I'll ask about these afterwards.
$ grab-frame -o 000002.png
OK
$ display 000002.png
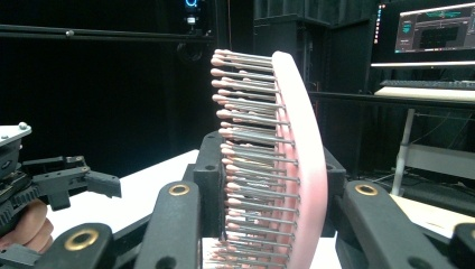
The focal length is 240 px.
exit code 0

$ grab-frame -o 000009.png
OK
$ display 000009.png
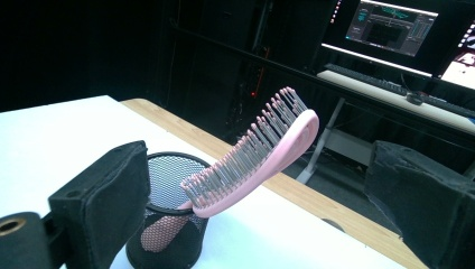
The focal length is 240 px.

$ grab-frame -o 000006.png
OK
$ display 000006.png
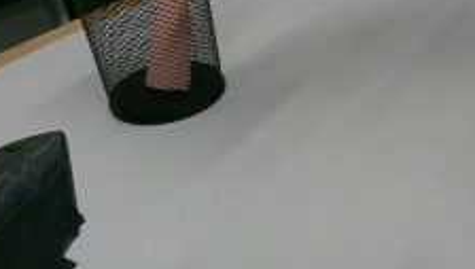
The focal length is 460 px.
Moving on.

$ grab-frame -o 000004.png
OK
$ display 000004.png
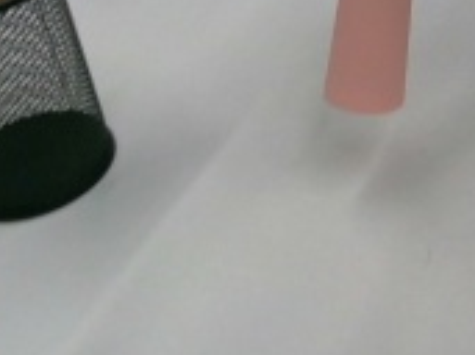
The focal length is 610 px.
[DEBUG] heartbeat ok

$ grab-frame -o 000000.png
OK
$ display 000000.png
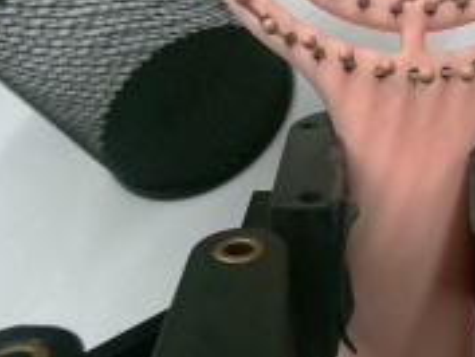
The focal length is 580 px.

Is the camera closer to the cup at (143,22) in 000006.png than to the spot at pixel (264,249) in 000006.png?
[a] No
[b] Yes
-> a
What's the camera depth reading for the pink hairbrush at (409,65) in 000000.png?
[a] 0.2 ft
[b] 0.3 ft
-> b
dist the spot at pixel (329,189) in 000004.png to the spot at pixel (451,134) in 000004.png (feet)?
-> 0.2 ft
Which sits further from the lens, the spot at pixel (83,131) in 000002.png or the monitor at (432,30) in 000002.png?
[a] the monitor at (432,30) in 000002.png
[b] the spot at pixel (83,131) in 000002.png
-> a
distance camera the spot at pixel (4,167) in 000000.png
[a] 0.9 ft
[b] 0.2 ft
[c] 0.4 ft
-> a
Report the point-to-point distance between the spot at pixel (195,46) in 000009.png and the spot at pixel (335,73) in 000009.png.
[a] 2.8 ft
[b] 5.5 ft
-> a
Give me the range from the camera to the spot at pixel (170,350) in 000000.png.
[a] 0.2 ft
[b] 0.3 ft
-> a
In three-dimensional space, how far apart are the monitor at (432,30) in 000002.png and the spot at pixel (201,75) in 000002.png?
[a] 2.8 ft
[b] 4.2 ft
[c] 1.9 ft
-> b
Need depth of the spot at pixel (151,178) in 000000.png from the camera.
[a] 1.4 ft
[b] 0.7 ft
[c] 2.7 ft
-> b
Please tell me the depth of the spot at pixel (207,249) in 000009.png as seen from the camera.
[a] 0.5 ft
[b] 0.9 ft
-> b
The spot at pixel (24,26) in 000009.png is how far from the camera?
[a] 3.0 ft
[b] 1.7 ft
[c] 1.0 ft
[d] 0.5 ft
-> a
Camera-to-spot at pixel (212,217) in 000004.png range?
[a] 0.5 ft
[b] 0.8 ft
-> b
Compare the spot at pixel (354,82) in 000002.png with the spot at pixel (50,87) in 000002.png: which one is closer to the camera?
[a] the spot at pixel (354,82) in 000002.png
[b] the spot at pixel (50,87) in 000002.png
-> b
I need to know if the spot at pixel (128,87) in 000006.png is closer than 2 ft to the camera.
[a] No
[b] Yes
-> b
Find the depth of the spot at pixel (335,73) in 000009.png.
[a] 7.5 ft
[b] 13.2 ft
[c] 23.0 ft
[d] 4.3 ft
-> d
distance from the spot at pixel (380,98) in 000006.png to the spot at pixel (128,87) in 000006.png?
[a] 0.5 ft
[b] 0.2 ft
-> a
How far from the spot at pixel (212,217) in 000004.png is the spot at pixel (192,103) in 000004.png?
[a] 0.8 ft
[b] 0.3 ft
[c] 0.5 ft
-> b
